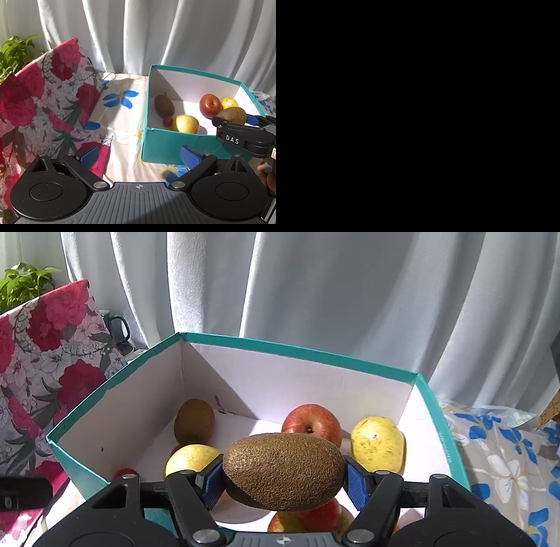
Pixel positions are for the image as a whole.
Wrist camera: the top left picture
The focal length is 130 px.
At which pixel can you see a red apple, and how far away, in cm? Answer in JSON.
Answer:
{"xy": [210, 105], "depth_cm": 31.0}

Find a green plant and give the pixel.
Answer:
(13,52)

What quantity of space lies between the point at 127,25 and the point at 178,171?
0.407 m

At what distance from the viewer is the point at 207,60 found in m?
0.425

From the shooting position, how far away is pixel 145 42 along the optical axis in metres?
0.380

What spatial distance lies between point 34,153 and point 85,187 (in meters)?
0.201

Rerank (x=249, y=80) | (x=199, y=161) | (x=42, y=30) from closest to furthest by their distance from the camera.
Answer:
(x=199, y=161), (x=42, y=30), (x=249, y=80)

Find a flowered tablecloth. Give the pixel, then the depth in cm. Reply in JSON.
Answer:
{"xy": [121, 111], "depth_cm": 35.0}

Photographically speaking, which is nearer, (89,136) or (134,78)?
(89,136)

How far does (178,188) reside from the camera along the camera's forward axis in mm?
56

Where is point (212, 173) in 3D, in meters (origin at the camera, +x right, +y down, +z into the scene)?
(0.053, 0.043, 0.075)

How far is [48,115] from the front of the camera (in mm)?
230

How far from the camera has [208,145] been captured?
184mm

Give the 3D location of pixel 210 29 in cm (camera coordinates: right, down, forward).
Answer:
(24.4, -27.9, 33.1)

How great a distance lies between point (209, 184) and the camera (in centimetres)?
5.4

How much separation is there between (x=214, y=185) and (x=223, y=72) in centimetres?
54.6

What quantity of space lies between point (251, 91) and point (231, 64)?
0.207 metres

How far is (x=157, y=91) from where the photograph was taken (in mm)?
374

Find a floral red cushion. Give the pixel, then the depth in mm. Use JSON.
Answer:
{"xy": [37, 104], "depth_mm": 206}

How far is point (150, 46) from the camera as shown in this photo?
15.46 inches

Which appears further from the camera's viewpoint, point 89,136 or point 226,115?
point 89,136

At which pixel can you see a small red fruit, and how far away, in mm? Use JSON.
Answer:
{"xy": [167, 120], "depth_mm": 299}
